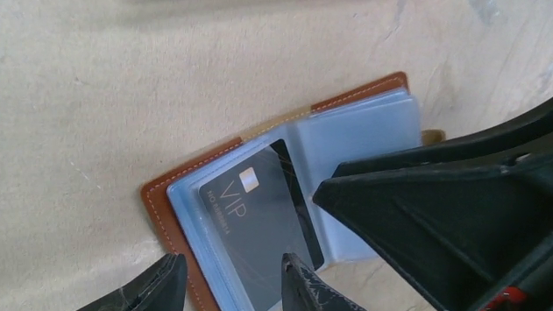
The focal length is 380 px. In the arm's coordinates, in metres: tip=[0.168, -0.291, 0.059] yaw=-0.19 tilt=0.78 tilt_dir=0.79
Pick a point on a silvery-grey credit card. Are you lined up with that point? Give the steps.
Silvery-grey credit card: pixel (252, 196)
Where the gripper would land if it went straight down: (193, 233)
Offset right in the picture ≈ 0.031 m
Offset up in the picture ≈ 0.016 m
Picture right, in the arm's axes = (cos(yaw), sin(yaw)) = (cos(-0.19), sin(-0.19)) = (0.982, -0.189)
Picture up, in the arm's axes = (-sin(yaw), cos(yaw)) = (0.189, 0.982)
Move = offset right × picture right + offset up × picture up = 0.031 × (0.982, -0.189) + 0.016 × (0.189, 0.982) = (0.033, 0.010) m
Target = tip + move = (0.168, -0.291) + (0.033, 0.010) = (0.201, -0.281) m
Distance to move = √(0.033² + 0.010²) = 0.034 m
Lined up (within 0.02 m)? 0.034 ≥ 0.02, so no
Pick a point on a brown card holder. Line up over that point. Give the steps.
Brown card holder: pixel (154, 196)
Where the gripper would land if it went straight down: (193, 233)
Offset right in the picture ≈ -0.017 m
Offset up in the picture ≈ 0.019 m
Picture right, in the arm's axes = (cos(yaw), sin(yaw)) = (cos(-0.19), sin(-0.19)) = (0.982, -0.189)
Picture up, in the arm's axes = (-sin(yaw), cos(yaw)) = (0.189, 0.982)
Move = offset right × picture right + offset up × picture up = -0.017 × (0.982, -0.189) + 0.019 × (0.189, 0.982) = (-0.013, 0.022) m
Target = tip + move = (0.168, -0.291) + (-0.013, 0.022) = (0.155, -0.269) m
Distance to move = √((-0.013)² + 0.022²) = 0.026 m
Lined up to begin with (within 0.02 m)? 0.026 ≥ 0.02, so no
